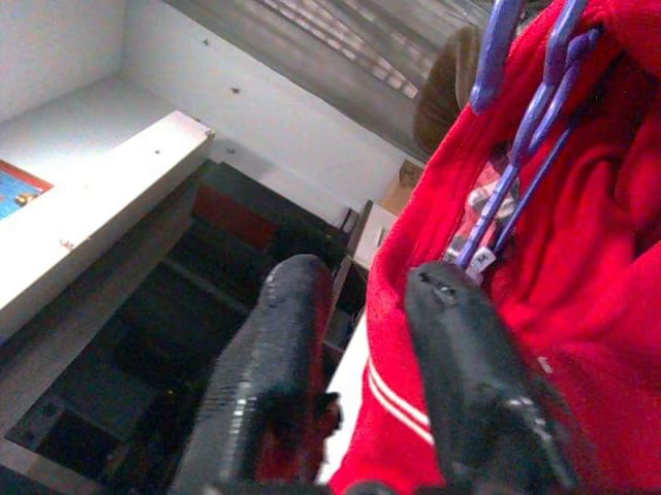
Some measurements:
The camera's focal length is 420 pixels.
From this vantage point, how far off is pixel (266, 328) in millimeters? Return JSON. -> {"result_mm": 66}
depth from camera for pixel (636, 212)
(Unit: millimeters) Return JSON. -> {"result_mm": 169}
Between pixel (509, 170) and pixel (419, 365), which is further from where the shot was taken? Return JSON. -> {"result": "pixel (509, 170)"}
